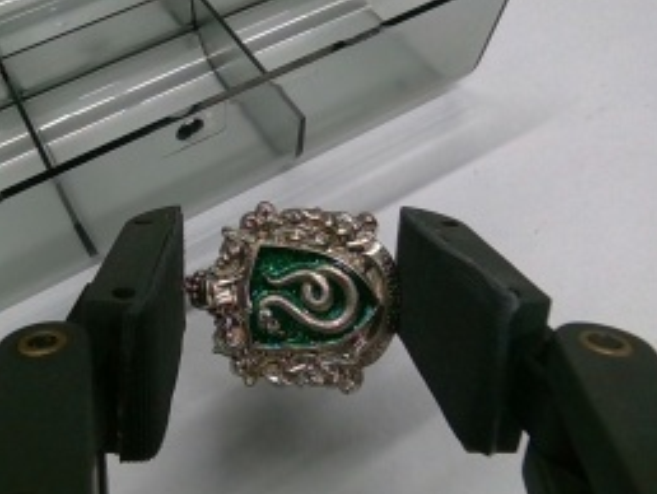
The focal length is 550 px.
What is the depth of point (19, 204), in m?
0.11
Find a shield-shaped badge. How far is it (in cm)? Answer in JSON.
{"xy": [301, 301], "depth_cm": 9.0}
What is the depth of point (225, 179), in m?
0.14
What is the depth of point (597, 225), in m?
0.15
